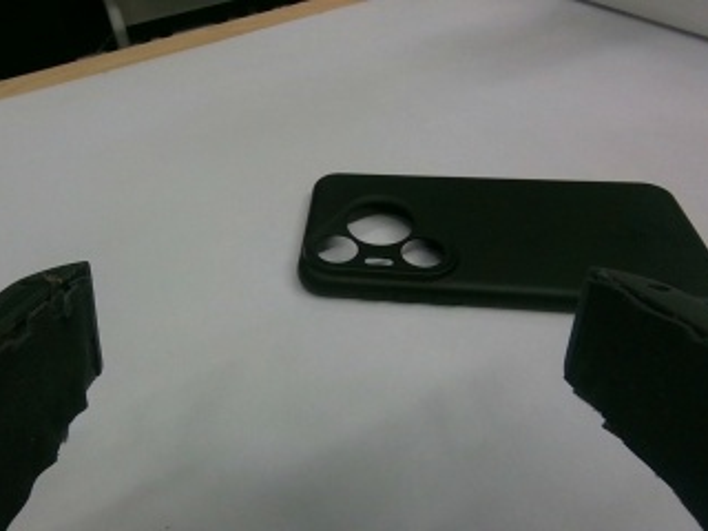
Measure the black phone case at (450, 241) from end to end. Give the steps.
Physical span ≈ 16.2 cm
Endpoints: (304, 238), (707, 249)
Span in the image = √((707 - 304)² + (249 - 238)²) = 403 px
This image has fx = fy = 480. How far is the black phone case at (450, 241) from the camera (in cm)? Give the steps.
Depth = focal length · physical span / span in the image = 480 · 16.2 / 403 = 19.3 cm
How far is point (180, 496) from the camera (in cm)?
15.0
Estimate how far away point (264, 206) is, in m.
0.248
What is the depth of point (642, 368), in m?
0.077
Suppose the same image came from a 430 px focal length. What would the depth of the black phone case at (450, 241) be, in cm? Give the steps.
Depth = focal length · physical span / span in the image = 430 · 16.2 / 403 = 17.3 cm
